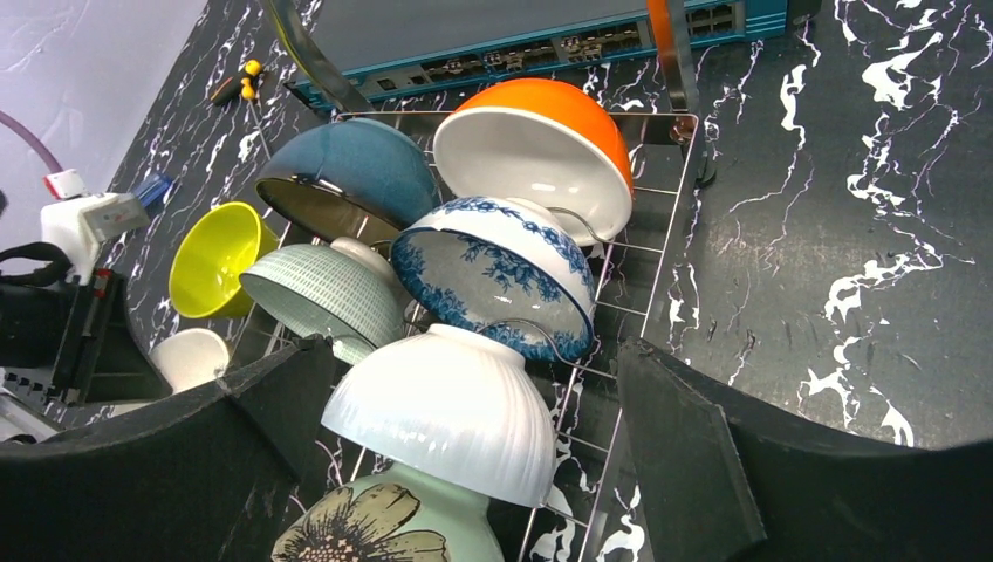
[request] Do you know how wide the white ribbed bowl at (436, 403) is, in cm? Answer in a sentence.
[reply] Width-wise, the white ribbed bowl at (436, 403) comes in at 9.9 centimetres.
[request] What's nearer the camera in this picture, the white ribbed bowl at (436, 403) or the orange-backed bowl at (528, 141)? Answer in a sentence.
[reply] Between the white ribbed bowl at (436, 403) and the orange-backed bowl at (528, 141), the one more in the foreground is the white ribbed bowl.
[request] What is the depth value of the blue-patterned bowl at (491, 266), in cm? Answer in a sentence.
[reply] From where the picture was taken, the blue-patterned bowl at (491, 266) is about 31.9 centimetres away.
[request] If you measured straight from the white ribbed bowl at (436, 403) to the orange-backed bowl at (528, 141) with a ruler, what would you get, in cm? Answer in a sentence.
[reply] The direct distance between the white ribbed bowl at (436, 403) and the orange-backed bowl at (528, 141) works out to 14.1 centimetres.
